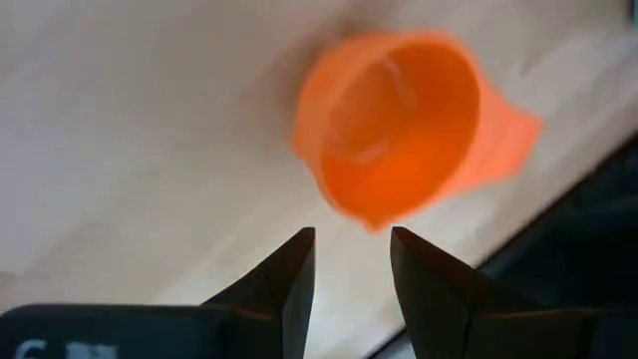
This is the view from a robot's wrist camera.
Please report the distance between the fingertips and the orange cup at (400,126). about 63mm
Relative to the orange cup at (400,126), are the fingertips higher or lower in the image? lower
